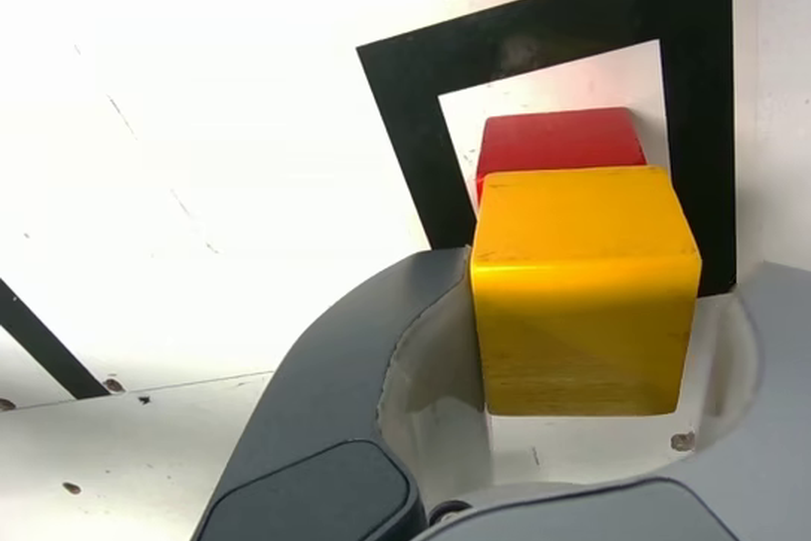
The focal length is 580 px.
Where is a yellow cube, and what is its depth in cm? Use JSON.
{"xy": [585, 261], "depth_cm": 9.9}
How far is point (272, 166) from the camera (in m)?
0.184
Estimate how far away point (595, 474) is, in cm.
26.8
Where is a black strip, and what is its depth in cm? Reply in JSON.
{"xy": [67, 373], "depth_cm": 25.6}
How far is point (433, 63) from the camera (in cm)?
16.0
